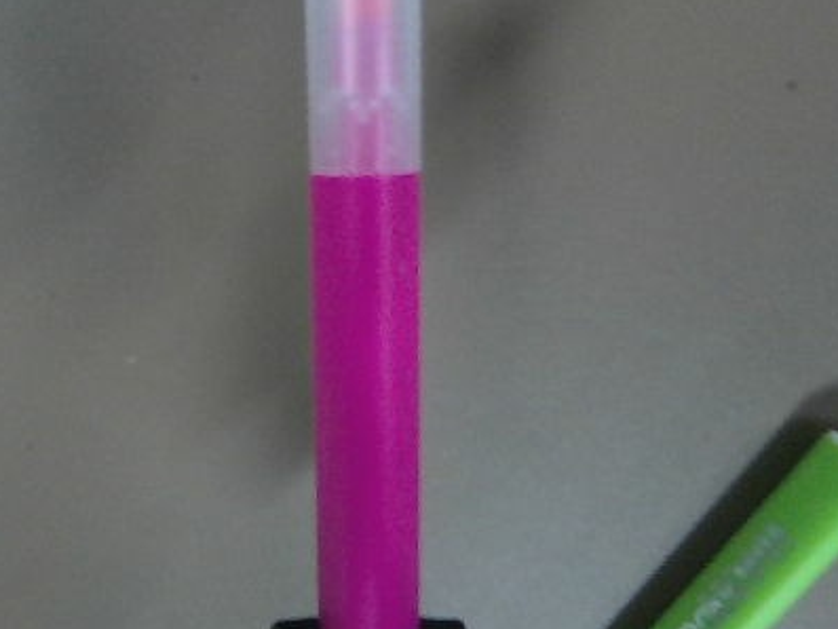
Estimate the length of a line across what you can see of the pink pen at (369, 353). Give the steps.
Actual span ≈ 1.5 cm
Edges: (315, 353), (419, 353)
Span in the image = 419 − 315 = 104 px
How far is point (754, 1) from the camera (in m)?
0.16
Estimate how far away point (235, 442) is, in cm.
18.9
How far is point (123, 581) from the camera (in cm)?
19.8
